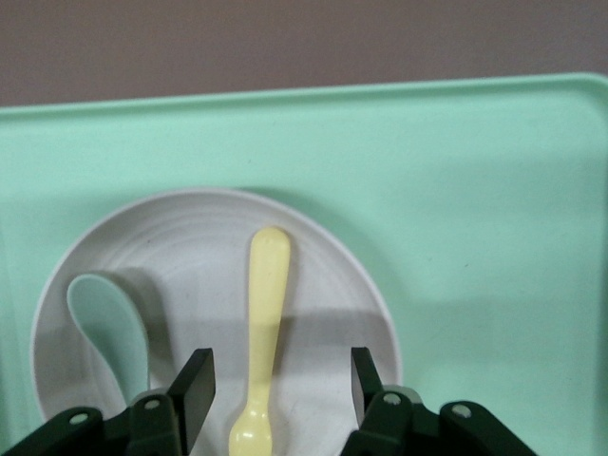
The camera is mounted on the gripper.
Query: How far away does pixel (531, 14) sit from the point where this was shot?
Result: It's 18.6 centimetres away.
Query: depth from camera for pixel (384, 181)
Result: I'd say 19.8 centimetres.
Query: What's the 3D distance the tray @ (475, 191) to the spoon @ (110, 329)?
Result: That's roughly 21.2 centimetres.
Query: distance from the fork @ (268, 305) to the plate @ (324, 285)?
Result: My estimate is 3.3 centimetres.
